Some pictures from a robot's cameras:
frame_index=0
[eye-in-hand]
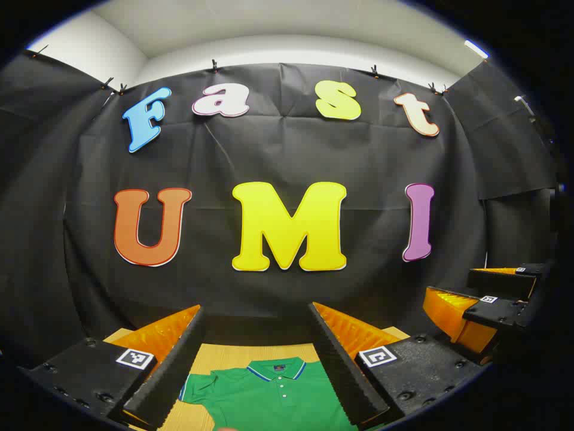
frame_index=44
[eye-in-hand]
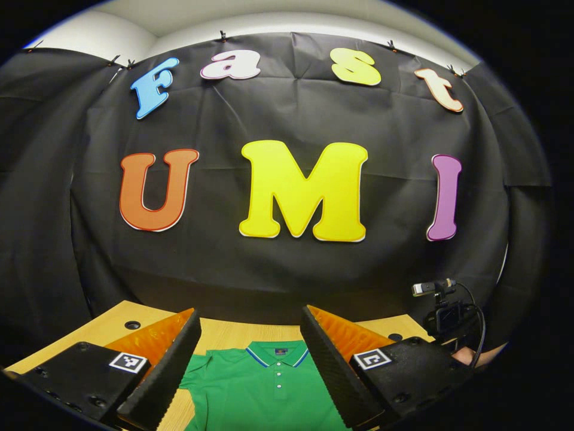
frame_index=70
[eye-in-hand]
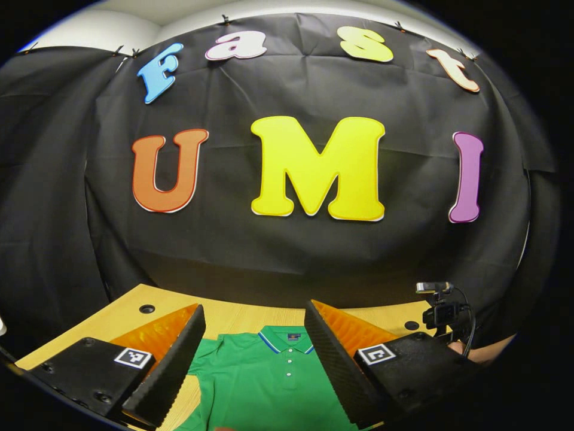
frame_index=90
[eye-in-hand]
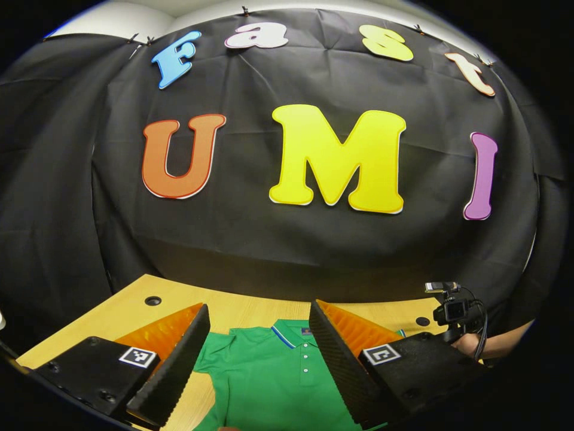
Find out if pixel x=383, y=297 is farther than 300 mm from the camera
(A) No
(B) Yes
B

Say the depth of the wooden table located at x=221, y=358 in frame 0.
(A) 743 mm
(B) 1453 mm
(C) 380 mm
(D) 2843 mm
C

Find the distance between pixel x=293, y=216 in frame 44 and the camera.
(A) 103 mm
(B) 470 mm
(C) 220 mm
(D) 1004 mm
B

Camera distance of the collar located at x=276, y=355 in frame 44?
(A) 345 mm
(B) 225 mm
A

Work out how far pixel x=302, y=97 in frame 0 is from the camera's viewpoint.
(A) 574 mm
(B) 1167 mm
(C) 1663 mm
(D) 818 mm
A

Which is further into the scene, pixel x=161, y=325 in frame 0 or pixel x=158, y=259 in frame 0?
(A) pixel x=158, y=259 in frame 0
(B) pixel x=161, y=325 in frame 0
A

